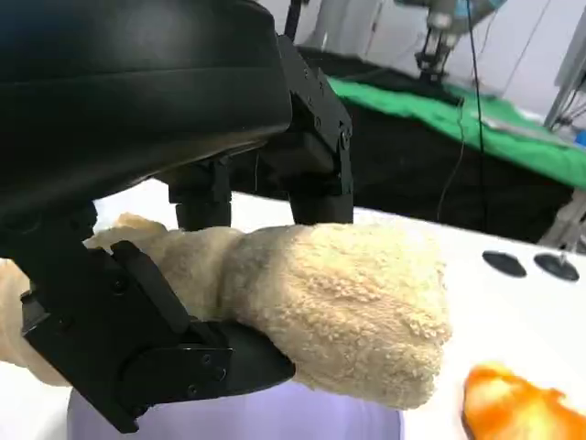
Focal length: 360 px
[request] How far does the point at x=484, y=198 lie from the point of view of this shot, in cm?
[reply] 79 cm
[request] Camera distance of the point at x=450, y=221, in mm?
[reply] 830 mm
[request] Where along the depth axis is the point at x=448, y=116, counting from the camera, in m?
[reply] 0.82 m
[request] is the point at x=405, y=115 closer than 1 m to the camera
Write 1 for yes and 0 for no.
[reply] 1
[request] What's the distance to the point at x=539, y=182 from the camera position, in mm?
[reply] 755 mm
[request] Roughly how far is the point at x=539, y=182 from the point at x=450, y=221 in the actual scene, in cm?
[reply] 20 cm
